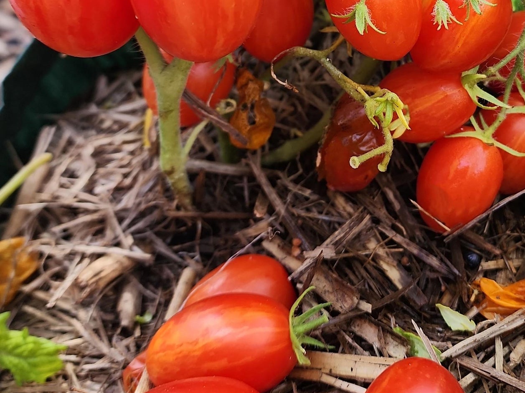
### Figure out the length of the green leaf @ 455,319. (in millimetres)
15 millimetres

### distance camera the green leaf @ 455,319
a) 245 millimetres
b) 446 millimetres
a)

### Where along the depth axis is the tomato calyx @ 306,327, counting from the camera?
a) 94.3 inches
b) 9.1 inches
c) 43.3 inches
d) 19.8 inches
b)

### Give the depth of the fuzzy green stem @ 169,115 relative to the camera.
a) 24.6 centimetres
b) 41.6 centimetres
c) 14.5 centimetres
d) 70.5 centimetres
a)

